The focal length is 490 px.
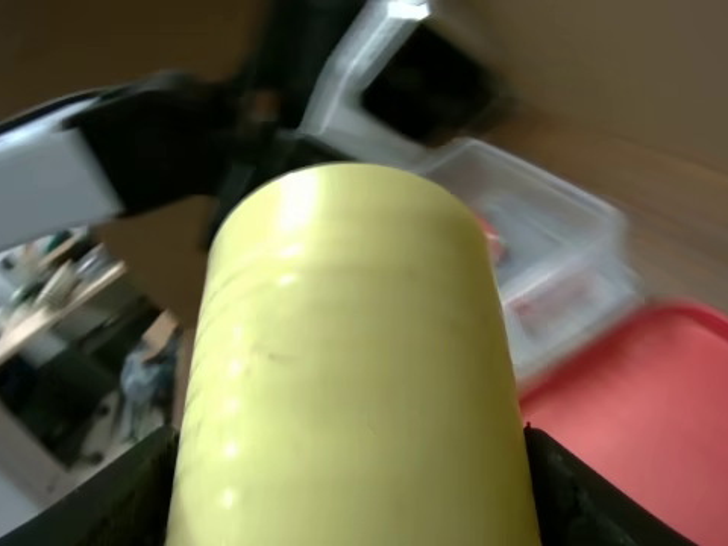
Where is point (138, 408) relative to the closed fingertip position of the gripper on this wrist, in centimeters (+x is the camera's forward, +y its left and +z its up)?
(226.5, 109.8, -62.8)

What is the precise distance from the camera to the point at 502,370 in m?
0.091

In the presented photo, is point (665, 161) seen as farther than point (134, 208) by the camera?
Yes

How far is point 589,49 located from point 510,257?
11.38 inches

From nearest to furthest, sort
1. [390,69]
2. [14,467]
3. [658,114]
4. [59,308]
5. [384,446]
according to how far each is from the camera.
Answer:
1. [384,446]
2. [390,69]
3. [14,467]
4. [658,114]
5. [59,308]

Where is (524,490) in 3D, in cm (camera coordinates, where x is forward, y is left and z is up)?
(8.0, -2.6, -3.5)

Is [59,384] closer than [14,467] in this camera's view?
No

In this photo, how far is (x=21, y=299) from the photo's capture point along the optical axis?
237.9 cm

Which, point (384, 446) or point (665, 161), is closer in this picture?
point (384, 446)

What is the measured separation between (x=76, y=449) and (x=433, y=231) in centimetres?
327.6

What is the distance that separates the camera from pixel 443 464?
72 millimetres

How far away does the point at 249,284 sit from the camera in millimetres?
89

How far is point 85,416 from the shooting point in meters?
2.939

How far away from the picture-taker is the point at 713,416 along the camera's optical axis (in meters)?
0.386

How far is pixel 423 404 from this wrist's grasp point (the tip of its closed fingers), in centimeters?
2.8

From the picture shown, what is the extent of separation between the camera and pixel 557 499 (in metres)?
0.076

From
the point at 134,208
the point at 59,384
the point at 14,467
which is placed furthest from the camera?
the point at 59,384

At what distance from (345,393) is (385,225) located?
33 mm

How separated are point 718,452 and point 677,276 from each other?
186mm

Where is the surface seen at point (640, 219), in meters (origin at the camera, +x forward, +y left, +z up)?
(0.570, -0.316, 0.062)

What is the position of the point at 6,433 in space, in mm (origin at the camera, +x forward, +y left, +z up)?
(362, 272, -122)

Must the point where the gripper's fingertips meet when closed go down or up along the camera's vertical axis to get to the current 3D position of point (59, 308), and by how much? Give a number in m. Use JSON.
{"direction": "down", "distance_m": 0.124}

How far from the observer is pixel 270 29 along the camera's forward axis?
233mm

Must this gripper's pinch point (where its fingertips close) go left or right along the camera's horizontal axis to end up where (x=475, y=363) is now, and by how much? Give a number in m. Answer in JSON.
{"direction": "right", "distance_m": 0.022}

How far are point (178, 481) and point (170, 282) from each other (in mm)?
977

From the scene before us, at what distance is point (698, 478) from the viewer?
362mm

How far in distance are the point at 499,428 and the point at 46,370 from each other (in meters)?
3.235
